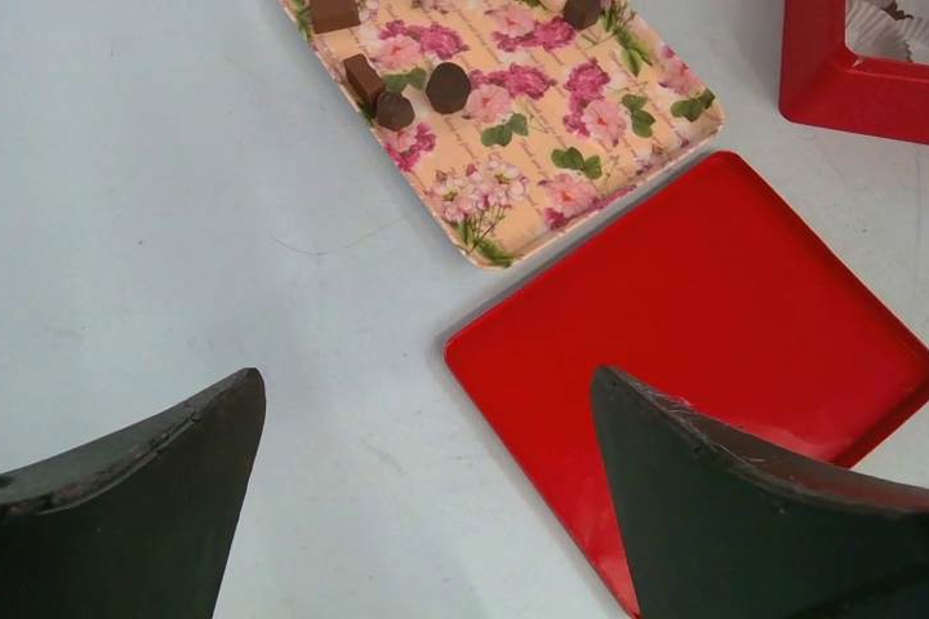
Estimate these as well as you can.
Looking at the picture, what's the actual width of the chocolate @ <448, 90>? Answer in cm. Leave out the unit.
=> 3.0
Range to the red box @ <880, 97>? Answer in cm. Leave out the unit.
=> 35.5
